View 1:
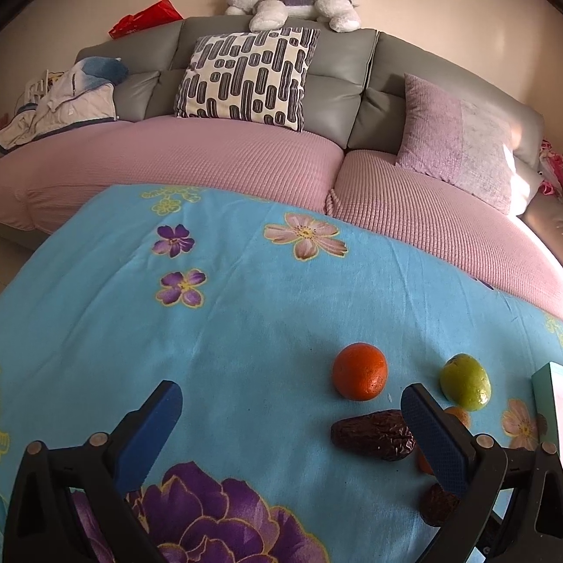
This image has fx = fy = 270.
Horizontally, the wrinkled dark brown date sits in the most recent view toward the right.
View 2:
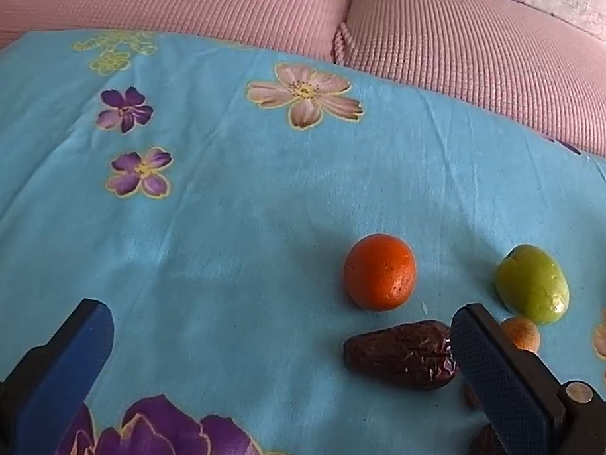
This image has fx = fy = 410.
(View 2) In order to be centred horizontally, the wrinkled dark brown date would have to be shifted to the left.
